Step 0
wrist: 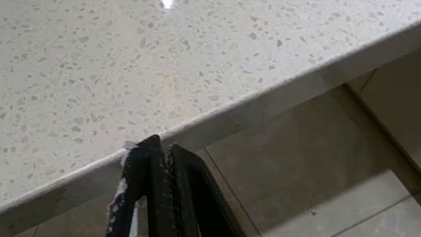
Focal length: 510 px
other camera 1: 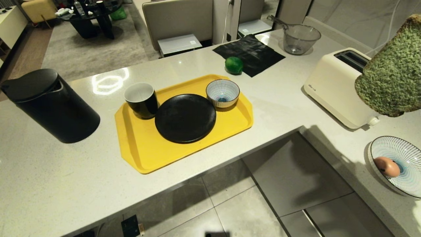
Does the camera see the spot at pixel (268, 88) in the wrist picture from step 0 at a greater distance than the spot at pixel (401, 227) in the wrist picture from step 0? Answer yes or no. No
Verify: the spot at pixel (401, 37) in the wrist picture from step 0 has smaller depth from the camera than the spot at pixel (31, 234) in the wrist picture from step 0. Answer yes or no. Yes
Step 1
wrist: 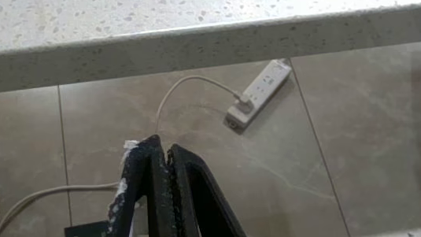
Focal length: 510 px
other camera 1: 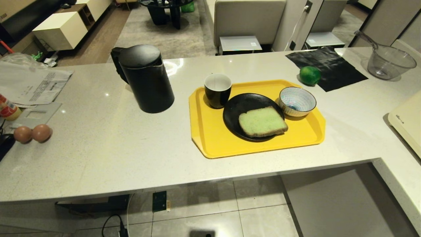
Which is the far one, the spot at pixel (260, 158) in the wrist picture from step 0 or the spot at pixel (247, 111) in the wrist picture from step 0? The spot at pixel (260, 158) in the wrist picture from step 0 is the more distant one.
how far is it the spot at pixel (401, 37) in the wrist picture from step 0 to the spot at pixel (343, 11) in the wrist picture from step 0 approx 0.039 m
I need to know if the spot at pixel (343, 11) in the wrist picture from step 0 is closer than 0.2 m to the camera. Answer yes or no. No
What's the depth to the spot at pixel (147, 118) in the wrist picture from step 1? Its depth is about 1.256 m.
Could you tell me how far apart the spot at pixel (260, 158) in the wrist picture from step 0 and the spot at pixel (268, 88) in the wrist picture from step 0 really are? The distance is about 0.958 m.
